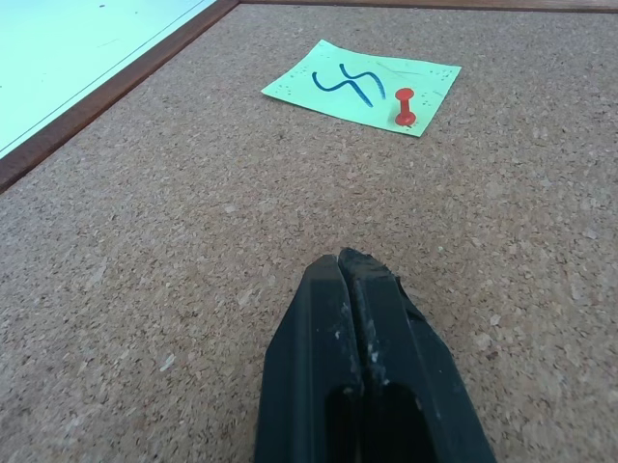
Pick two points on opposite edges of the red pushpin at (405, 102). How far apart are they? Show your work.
Actual size ≈ 1.4 cm
Opposite edges: (405, 88), (405, 125)
Apparent size = 125 − 88 = 37 px
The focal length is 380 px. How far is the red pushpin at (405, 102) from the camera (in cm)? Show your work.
Distance from the camera = focal length × actual size / apparent size = 380 × 1.4 / 37 = 14.4 cm
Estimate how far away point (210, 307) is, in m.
0.105
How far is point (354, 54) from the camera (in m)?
0.188
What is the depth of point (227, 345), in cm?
9.7
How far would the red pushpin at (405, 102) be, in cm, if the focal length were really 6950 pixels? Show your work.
Distance from the camera = focal length × actual size / apparent size = 6950 × 1.4 / 37 = 263.0 cm
